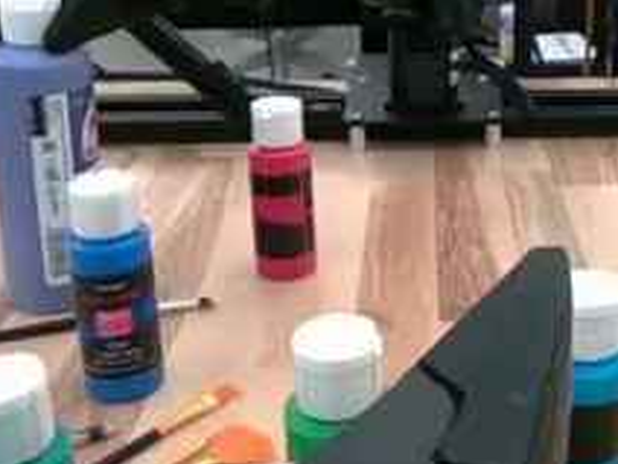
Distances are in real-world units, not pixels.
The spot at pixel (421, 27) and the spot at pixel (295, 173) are 0.251 meters apart.
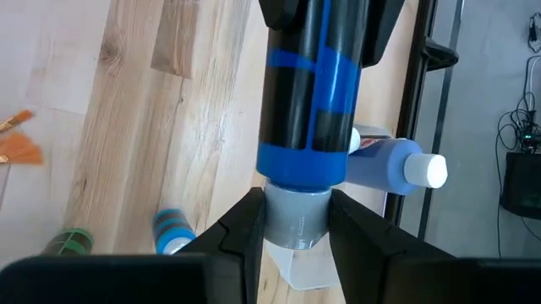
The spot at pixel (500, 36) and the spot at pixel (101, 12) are 2.828 meters apart.
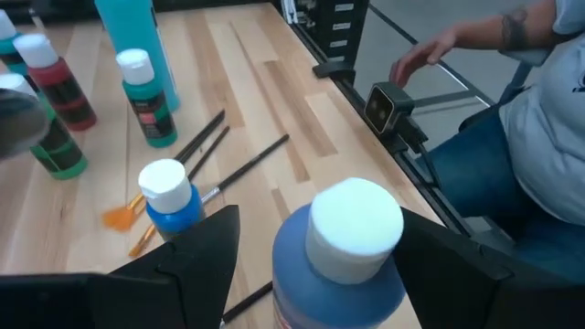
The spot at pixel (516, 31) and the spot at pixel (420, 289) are 0.796 meters apart.
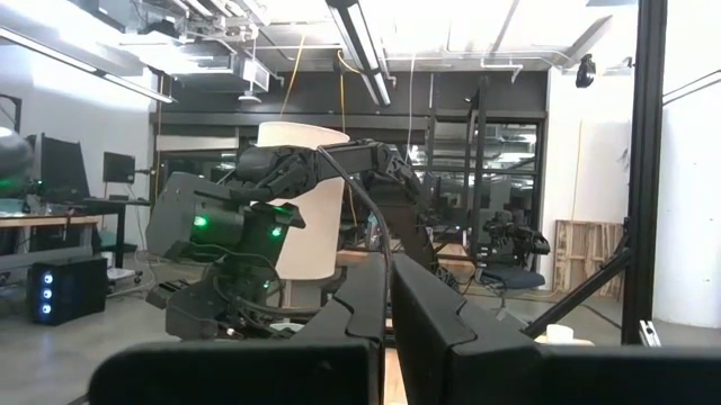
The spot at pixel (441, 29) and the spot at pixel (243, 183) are 4.233 meters apart.
